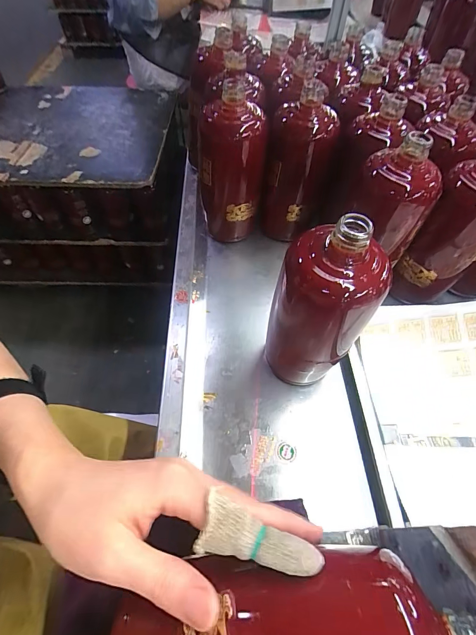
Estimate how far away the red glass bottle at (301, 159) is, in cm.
44.1
